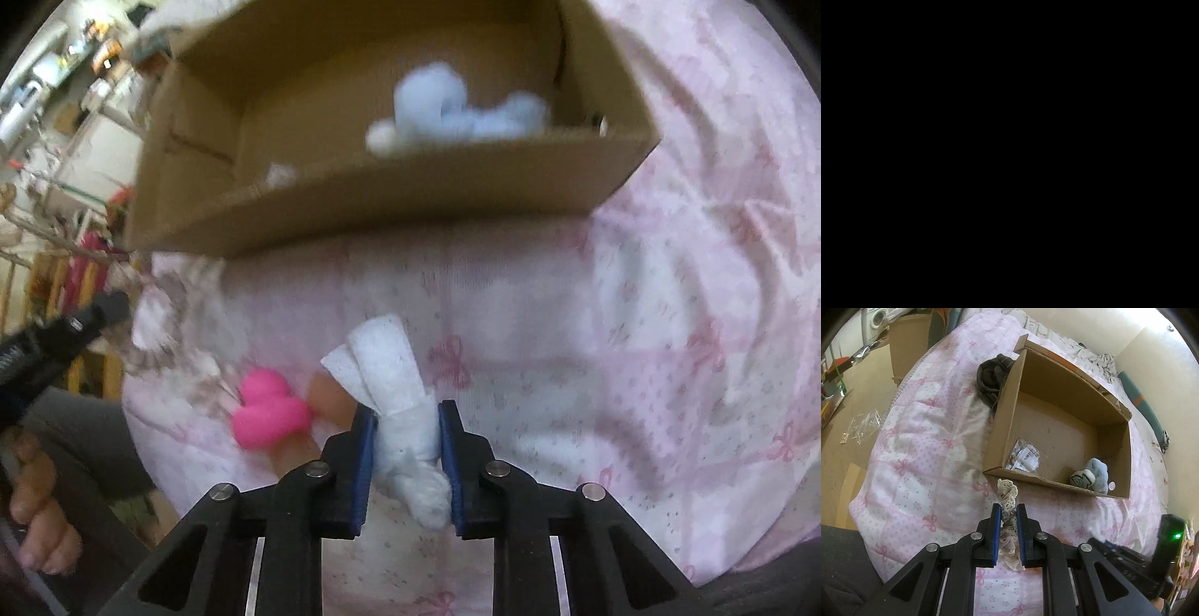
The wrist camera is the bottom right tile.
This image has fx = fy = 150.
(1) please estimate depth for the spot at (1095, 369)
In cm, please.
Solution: Estimated at 86.6cm.
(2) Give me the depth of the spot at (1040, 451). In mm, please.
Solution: Maybe 260mm.
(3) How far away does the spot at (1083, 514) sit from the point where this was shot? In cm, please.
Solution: Roughly 24.8cm from the viewpoint.
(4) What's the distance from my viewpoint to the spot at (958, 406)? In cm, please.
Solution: 24.0cm.
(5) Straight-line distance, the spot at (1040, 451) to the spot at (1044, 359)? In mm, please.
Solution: It's about 161mm.
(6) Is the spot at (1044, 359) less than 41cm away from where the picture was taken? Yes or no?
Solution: Yes.
